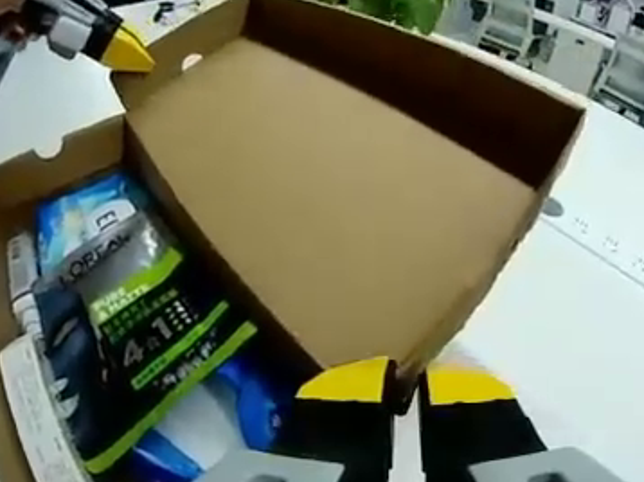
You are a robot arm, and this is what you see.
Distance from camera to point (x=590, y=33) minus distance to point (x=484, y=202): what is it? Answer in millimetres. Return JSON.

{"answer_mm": 1921}

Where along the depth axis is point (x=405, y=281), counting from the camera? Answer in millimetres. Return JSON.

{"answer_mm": 163}

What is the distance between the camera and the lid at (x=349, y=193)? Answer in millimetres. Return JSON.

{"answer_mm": 193}

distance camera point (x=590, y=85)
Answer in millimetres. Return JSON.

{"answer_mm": 2144}

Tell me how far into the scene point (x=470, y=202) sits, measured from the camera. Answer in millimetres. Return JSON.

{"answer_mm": 173}

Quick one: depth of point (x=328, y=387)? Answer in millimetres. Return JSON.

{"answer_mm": 96}

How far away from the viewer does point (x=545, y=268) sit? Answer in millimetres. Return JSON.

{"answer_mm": 302}

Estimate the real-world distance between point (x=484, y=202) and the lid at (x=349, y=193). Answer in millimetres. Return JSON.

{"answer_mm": 68}

